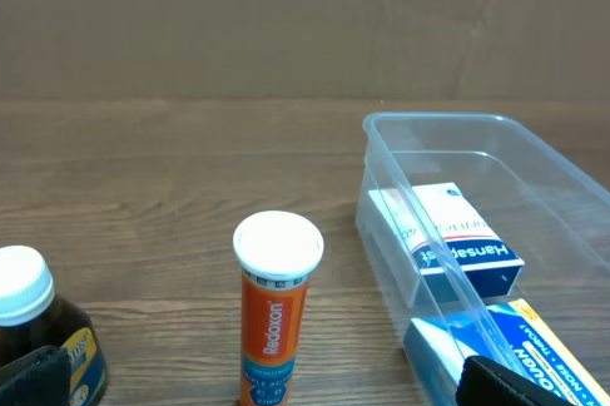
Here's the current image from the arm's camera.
How far ahead along the tool axis is the container @ (x=589, y=246) from the TCP? Roughly is fine.
=> 17cm
is the white cap @ (x=9, y=280) on the gripper's right side
Reply YES or NO.
=> NO
does the gripper need to shift left to line up with the container @ (x=589, y=246)
Reply YES or NO.
=> NO
How far do I need to slide sideways to line up with the bottle @ (x=34, y=318)? Roughly is fine.
=> 10cm left
How far should the end effector advance along its axis to be level with the bottle @ (x=34, y=318)? Roughly is fine.
=> 7cm
